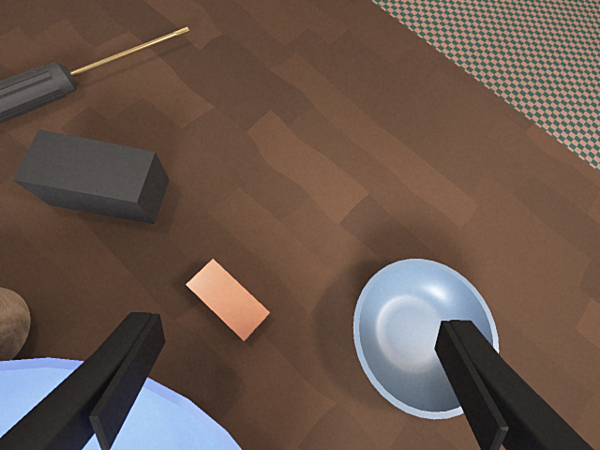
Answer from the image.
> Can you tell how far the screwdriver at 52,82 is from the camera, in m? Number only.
0.201
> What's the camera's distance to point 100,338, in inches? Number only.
6.7
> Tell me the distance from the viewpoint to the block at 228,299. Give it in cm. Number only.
17.4
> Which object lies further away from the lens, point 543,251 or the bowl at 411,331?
point 543,251
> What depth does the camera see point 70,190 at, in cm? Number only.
16.3
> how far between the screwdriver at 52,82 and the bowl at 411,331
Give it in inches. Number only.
10.2
